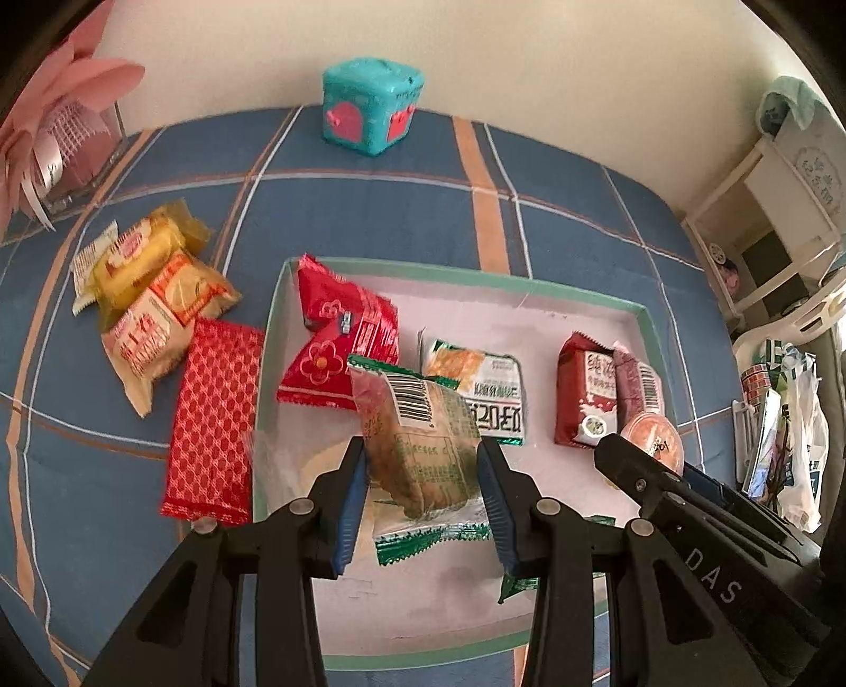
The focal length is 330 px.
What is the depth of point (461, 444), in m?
0.117
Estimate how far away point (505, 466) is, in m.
0.094
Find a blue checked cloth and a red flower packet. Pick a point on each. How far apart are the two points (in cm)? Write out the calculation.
Blue checked cloth: at (370, 212), depth ~ 23.1 cm
Red flower packet: at (339, 339), depth ~ 14.5 cm
Offset in the image plane ~ 10.6 cm
Depth offset = 23.1 - 14.5 = 8.6 cm
Total distance = sqrt(offset in the image plane**2 + depth offset**2) = sqrt(10.6**2 + 8.6**2) = 13.6 cm
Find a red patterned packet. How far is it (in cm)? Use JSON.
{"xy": [214, 418], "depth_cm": 15.1}
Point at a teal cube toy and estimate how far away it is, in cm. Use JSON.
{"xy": [370, 106], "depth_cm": 21.0}
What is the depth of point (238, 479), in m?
0.145
